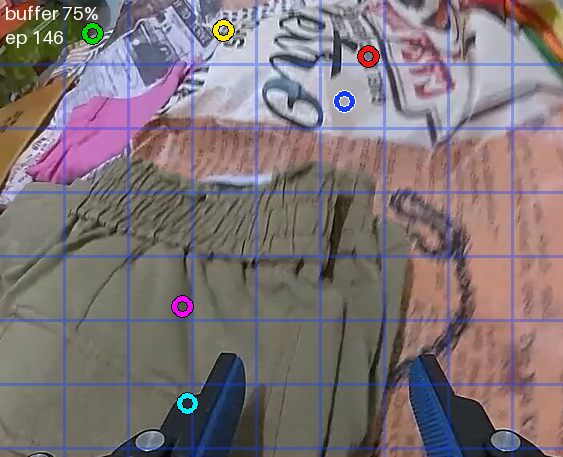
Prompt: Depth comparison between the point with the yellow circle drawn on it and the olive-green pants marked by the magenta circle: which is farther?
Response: The point with the yellow circle drawn on it

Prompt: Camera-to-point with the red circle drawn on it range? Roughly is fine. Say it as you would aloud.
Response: Thirty-four centimetres

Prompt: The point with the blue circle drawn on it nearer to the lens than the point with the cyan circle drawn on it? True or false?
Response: False

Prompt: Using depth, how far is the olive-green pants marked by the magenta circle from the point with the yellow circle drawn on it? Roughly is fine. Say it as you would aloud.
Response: Fifty-seven centimetres

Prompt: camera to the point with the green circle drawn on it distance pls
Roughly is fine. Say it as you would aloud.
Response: One hundred fifty-nine centimetres

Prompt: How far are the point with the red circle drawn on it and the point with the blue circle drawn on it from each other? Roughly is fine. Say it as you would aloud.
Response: Six centimetres

